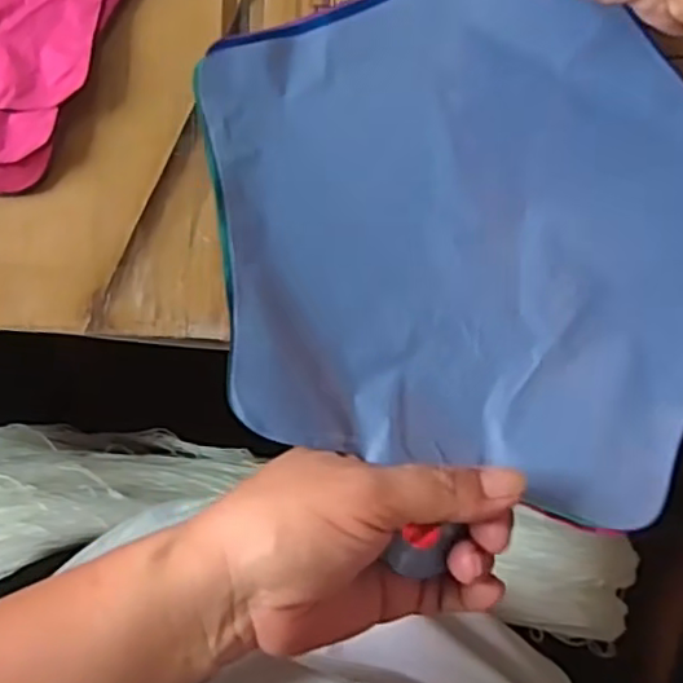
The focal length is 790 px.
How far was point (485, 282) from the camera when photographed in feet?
1.101

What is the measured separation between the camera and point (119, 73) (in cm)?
32.7

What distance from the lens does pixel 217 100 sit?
0.325 m

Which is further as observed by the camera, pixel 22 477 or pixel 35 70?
pixel 22 477

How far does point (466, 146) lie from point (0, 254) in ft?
0.659

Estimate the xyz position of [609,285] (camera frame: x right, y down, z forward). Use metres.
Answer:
(0.104, -0.024, 0.339)

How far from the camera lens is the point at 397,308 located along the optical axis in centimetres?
32.7

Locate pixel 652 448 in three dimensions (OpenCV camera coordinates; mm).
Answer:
(112, 38, 319)

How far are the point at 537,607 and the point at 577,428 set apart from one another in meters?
0.201

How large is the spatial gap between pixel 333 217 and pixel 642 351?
13.0 centimetres

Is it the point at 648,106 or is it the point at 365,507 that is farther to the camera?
the point at 648,106

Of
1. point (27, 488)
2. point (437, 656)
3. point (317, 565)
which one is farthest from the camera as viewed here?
point (27, 488)

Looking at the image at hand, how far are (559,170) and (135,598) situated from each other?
239mm

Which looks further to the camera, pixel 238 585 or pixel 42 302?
pixel 42 302

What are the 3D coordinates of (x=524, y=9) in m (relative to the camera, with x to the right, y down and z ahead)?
(0.076, -0.142, 0.347)

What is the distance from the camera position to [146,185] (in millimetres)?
321

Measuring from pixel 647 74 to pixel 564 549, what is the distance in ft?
0.904

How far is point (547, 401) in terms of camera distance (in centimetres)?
32.4

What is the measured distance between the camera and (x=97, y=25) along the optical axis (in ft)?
1.052

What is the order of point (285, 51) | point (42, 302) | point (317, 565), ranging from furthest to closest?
point (285, 51)
point (42, 302)
point (317, 565)

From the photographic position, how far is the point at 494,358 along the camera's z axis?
32.8 cm

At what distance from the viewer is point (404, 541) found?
29.7 centimetres

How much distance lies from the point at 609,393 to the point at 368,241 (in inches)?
4.31
